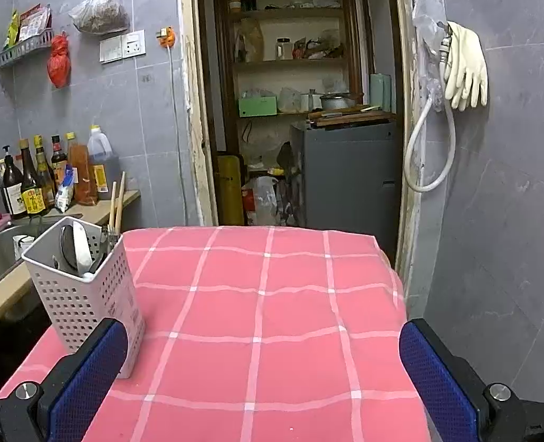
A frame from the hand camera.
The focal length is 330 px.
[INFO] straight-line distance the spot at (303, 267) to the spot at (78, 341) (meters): 0.36
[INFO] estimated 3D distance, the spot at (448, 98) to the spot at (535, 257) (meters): 0.44
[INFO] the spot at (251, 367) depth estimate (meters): 0.34
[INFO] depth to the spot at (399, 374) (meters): 0.30
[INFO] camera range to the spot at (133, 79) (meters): 0.92
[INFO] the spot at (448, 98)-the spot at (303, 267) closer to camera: spot at (303, 267)
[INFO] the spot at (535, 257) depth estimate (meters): 0.53
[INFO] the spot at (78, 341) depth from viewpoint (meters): 0.29
